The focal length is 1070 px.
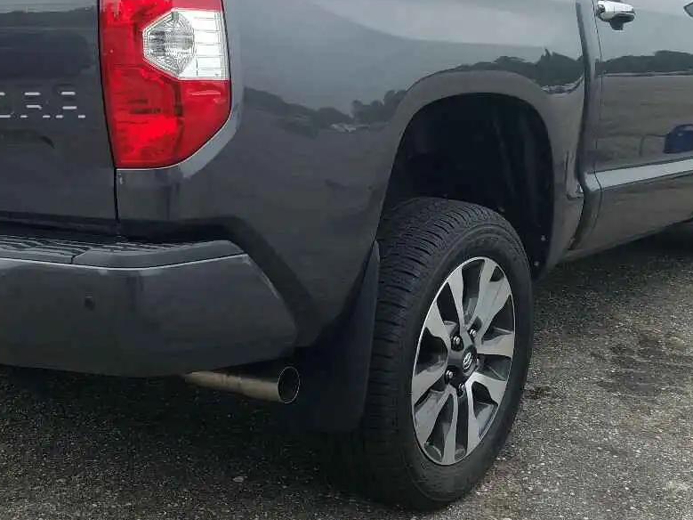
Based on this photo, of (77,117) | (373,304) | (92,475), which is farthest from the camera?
(92,475)

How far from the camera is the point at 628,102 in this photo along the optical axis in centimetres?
362

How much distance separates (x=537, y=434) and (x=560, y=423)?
0.13 m

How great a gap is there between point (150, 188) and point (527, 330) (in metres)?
1.41

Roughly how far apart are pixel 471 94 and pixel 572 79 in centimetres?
52

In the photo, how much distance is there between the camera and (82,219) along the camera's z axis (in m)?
2.17

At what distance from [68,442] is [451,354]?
1.21 metres

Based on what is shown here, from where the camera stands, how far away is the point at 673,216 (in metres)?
4.22

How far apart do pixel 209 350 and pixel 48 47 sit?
687 mm

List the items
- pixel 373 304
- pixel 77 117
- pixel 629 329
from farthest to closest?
1. pixel 629 329
2. pixel 373 304
3. pixel 77 117

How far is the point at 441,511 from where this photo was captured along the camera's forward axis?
289 cm

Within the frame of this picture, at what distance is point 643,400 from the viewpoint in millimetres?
3758

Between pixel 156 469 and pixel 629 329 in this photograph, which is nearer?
pixel 156 469

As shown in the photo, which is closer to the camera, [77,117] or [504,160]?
[77,117]

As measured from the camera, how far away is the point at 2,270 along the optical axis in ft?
6.95

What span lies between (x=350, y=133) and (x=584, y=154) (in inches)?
50.4

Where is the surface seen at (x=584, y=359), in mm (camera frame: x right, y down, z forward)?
(902, 378, 4138)

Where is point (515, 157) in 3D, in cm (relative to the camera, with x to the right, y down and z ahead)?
(50, -30, 321)

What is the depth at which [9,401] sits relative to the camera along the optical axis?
3.50 metres

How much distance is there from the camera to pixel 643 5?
3.72 meters

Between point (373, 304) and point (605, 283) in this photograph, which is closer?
point (373, 304)

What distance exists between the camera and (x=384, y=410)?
2542mm

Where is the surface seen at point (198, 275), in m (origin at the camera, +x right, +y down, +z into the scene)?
(-0.29, 0.03, 2.12)
